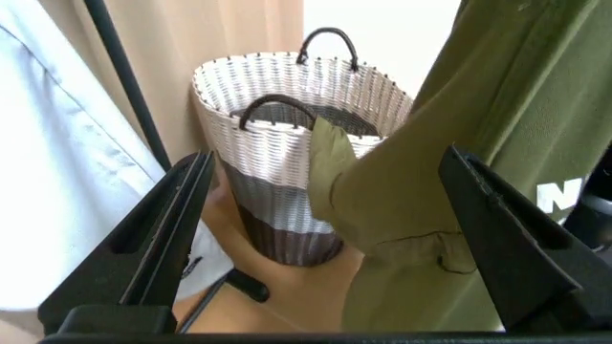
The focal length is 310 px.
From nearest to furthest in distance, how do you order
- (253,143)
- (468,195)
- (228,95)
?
(468,195)
(253,143)
(228,95)

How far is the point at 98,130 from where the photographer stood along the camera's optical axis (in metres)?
0.31

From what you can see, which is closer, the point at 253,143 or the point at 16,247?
the point at 16,247

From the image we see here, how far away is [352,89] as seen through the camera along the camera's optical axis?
0.80m

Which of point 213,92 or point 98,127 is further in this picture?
point 213,92

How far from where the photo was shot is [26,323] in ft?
2.08

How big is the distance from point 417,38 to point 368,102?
0.37 meters

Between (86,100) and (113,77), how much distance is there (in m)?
0.40

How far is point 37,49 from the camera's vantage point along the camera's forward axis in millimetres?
243

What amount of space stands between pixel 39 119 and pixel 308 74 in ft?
2.17

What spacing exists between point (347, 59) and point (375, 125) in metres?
0.17

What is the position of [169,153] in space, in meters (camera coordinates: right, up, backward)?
(-0.351, 0.045, -0.819)

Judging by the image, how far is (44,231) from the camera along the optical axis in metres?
0.34

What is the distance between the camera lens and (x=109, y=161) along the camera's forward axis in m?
0.34

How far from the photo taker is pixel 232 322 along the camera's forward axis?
759 mm

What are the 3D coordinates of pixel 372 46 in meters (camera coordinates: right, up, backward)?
(0.235, 0.421, -1.058)

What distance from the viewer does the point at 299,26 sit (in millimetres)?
1166

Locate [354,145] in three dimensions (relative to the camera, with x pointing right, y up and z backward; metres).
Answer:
(0.087, 0.042, -0.534)

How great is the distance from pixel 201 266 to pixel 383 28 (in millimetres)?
894

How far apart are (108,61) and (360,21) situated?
2.497 ft

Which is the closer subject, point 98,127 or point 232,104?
point 98,127

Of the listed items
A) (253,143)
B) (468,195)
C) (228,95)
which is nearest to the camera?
(468,195)

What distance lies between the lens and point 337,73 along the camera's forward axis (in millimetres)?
800
